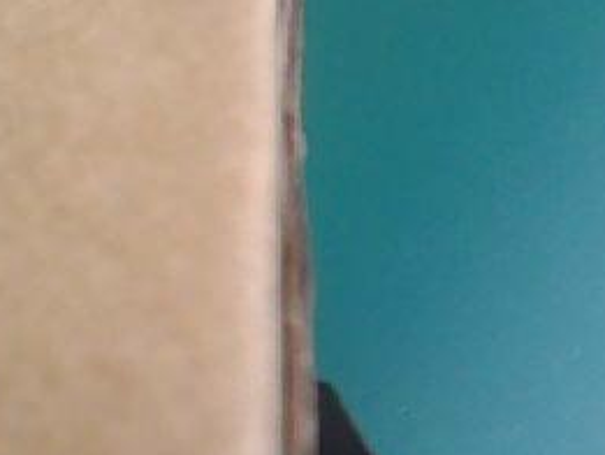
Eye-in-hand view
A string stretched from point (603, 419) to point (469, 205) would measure 6.8cm.
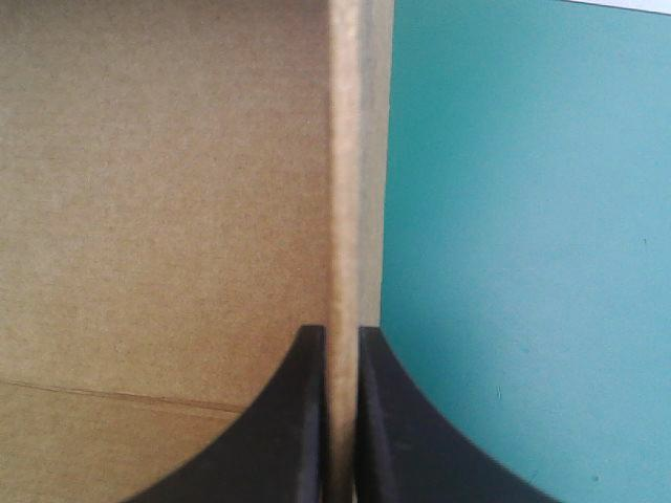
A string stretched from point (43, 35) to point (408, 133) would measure 35.2cm.
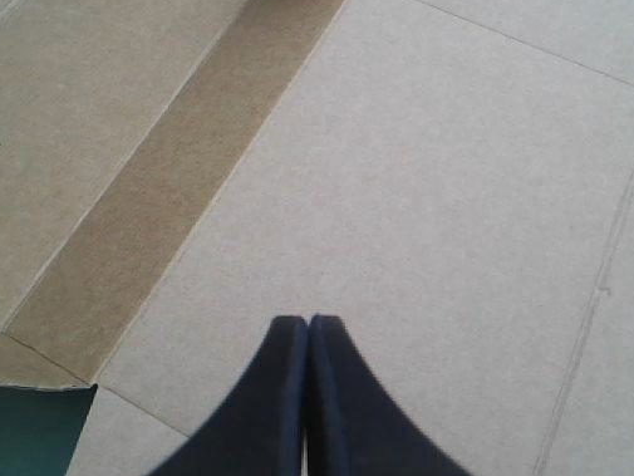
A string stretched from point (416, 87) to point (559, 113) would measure 8.2cm.
